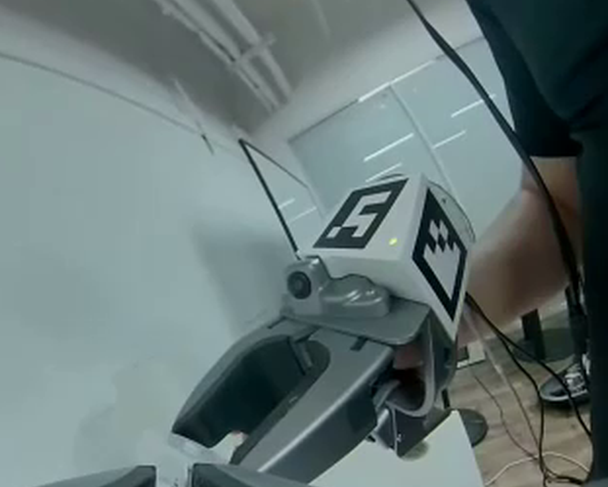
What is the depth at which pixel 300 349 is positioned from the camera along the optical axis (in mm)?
173

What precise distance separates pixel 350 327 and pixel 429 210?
7.3 centimetres

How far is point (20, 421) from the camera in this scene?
25.4 cm

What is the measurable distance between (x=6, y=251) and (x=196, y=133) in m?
1.461

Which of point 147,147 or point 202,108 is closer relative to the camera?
point 147,147

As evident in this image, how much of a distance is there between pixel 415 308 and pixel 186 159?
1.419 meters

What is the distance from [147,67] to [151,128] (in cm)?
74.5

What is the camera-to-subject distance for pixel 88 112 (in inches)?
32.98

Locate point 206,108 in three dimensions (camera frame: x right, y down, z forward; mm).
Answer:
(-642, -1022, 2102)

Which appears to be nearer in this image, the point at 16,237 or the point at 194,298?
the point at 16,237

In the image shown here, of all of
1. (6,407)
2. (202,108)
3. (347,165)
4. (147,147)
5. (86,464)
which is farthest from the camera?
(347,165)

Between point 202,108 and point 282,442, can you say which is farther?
point 202,108

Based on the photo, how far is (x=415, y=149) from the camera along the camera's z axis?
255.3 centimetres

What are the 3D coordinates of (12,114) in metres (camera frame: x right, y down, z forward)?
(-0.699, -0.405, 0.523)

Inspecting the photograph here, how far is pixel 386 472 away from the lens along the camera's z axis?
0.500 m

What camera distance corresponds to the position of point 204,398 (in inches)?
5.95

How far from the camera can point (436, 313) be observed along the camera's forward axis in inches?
6.10

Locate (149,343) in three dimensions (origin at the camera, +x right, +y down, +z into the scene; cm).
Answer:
(-36.2, 23.7, 61.6)

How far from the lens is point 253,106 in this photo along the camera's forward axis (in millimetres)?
2649

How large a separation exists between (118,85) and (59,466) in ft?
4.881

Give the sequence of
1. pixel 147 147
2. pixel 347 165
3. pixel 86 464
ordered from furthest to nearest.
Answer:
pixel 347 165 → pixel 147 147 → pixel 86 464

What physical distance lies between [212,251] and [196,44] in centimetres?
176.9

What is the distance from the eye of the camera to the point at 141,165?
0.975 m
